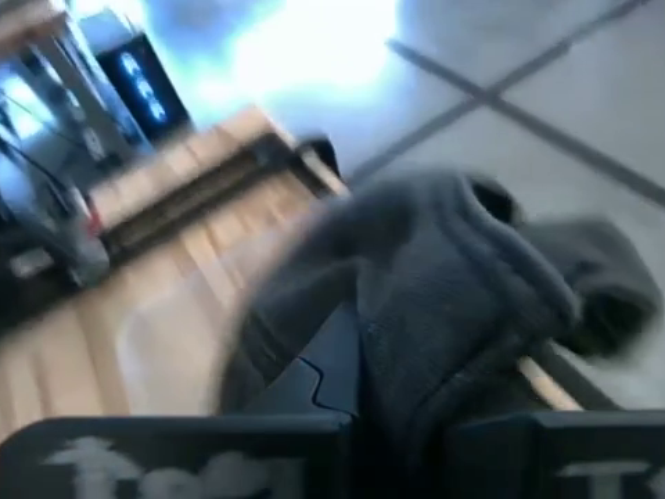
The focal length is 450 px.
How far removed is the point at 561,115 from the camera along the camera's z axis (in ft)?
5.983

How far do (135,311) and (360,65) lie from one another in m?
2.000

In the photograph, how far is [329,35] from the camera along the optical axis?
2.474m

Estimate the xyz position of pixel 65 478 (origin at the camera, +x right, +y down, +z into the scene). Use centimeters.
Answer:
(-2.2, 1.9, 3.6)

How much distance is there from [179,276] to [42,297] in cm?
19.8

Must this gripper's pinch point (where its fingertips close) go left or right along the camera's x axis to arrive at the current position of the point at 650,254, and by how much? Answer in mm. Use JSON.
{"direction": "right", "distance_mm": 996}

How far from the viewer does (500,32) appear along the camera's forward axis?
7.277 ft

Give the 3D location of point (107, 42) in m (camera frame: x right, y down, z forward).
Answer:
(-0.891, -0.819, 1.761)

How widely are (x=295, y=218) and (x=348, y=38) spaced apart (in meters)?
2.125

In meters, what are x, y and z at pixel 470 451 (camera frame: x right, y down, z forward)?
(0.016, 0.024, 0.053)

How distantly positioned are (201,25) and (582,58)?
2.157 m

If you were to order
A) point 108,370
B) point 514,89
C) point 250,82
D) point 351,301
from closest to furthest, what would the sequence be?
point 351,301
point 108,370
point 514,89
point 250,82

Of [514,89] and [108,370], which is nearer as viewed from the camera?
[108,370]

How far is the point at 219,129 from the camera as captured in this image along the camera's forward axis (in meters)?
0.743

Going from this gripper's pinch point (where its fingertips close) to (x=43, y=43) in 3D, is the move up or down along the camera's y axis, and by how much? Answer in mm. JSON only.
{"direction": "up", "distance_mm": 590}

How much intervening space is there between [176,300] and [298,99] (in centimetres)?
180.5

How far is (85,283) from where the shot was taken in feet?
1.994

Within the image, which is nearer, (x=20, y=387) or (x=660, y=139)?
(x=20, y=387)

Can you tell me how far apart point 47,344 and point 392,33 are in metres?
2.311

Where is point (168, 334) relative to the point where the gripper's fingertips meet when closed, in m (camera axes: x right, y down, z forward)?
(-0.208, 0.084, 0.431)

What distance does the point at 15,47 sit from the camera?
3.844 ft

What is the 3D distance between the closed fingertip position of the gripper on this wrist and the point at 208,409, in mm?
421

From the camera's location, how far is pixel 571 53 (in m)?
2.039

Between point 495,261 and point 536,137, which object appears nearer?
point 495,261

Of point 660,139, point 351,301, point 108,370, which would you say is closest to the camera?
point 351,301

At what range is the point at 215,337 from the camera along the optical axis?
52.6cm

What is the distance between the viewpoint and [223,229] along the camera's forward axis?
622 mm
